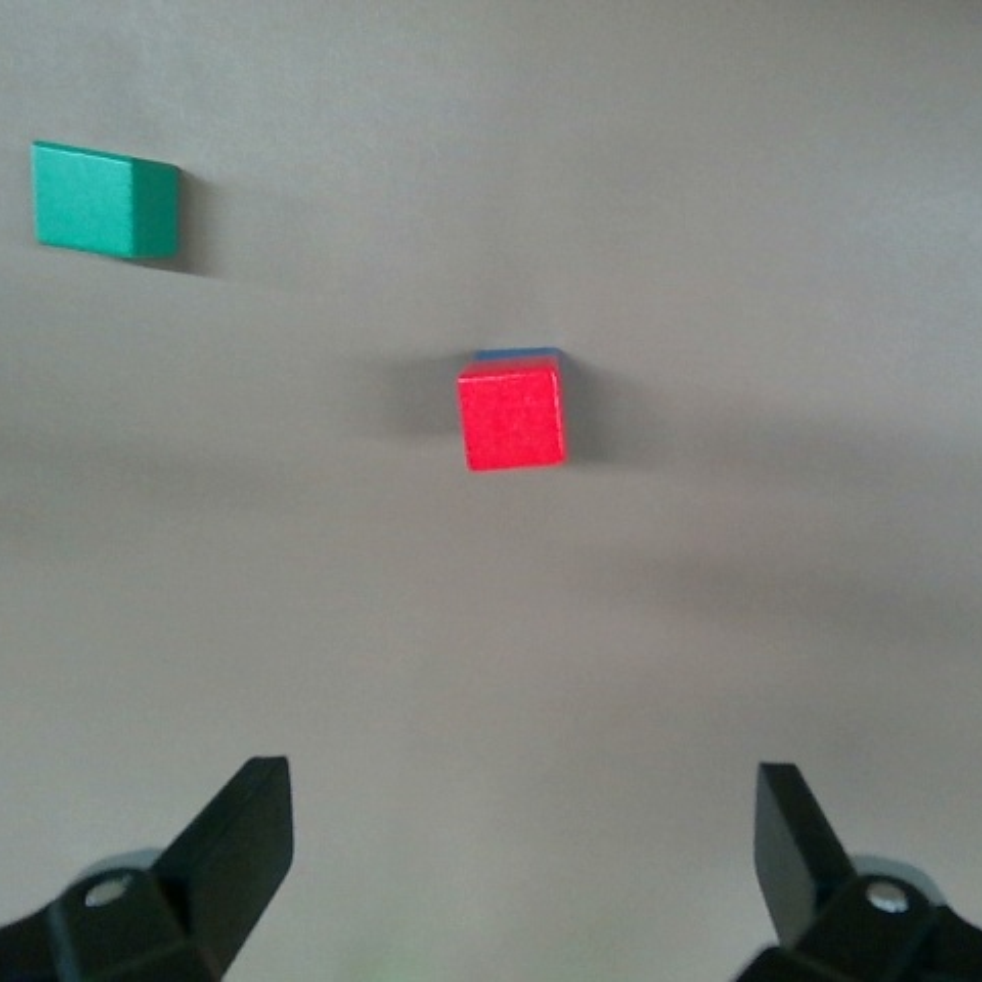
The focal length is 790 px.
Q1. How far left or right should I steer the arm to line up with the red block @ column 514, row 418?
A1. The horizontal offset in the image from the tool tip to the red block @ column 514, row 418 is 2 cm left.

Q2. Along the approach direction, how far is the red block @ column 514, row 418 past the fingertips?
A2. The forward offset of the red block @ column 514, row 418 from the gripper's fingertips along the tool axis is 24 cm.

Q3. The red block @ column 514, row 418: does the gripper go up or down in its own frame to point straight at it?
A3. In the gripper frame, the vertical direction toward the red block @ column 514, row 418 is up.

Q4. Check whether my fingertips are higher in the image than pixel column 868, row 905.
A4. Yes.

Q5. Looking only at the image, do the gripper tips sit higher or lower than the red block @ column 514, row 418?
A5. The gripper tips are lower in the image.

